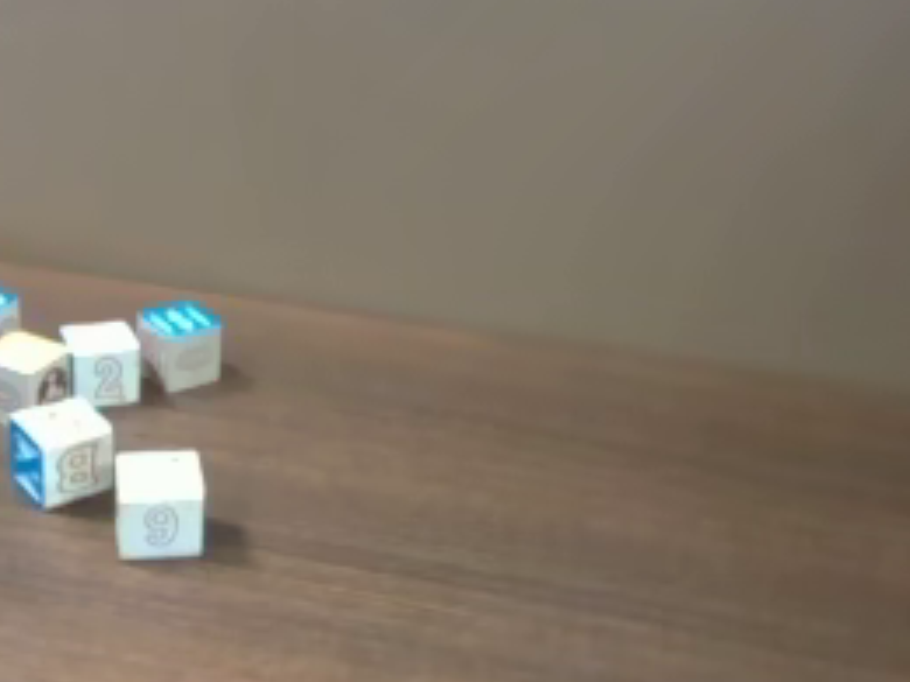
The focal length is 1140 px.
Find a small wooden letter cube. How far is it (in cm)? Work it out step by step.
Location: (159, 473)
Opposite edges: (161, 452), (161, 557)
Span in the image = 557 - 452 = 105 px
Actual span ≈ 3.8 cm
Distance = focal length × actual span / span in the image = 1140 × 3.8 / 105 = 41.3 cm
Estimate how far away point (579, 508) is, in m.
0.477
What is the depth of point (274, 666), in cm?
37.2
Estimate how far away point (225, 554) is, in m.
0.424
